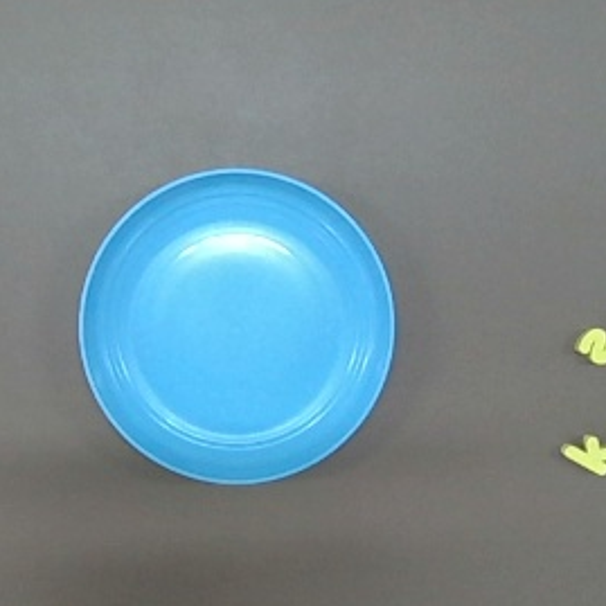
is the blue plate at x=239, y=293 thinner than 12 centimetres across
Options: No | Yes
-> No
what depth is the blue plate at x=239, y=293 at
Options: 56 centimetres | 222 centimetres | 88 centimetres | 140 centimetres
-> 56 centimetres
